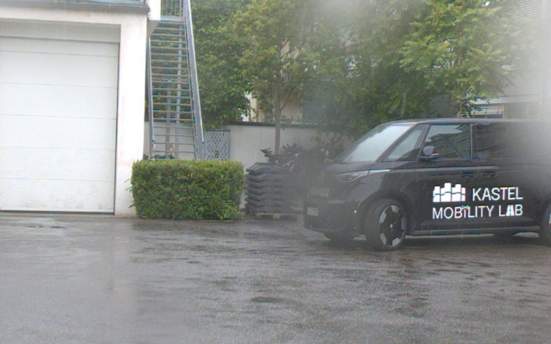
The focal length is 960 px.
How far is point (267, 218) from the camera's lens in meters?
17.9

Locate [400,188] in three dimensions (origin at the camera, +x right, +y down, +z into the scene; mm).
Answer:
(1799, 222, 13834)

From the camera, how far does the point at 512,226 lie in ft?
47.1

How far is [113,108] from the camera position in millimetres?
19771

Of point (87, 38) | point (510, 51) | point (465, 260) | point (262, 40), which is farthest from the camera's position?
point (262, 40)

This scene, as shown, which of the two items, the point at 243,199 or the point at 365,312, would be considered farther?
the point at 243,199

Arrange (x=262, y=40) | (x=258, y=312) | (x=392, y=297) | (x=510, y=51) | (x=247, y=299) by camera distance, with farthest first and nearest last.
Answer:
(x=262, y=40) > (x=510, y=51) > (x=392, y=297) > (x=247, y=299) > (x=258, y=312)

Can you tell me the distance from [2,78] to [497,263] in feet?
37.6

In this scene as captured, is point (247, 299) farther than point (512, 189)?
No

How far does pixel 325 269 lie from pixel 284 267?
0.45m

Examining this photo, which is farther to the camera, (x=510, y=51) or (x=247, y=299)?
(x=510, y=51)

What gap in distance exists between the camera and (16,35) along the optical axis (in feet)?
63.5

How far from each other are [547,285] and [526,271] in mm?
959

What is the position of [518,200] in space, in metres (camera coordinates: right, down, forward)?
(3.66, 0.41, 14.39)

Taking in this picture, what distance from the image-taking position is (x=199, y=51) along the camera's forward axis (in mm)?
30274

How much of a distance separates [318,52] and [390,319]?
57.8 ft

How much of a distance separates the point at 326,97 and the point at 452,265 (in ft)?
54.9

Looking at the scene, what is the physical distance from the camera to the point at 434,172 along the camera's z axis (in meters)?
13.9

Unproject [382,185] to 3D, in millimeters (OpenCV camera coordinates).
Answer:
(1526, 175, 13704)

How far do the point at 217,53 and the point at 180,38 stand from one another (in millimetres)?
1446

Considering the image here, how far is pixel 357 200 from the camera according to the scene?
537 inches

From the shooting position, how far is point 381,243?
45.3 feet

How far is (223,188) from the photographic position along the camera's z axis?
17.5 meters
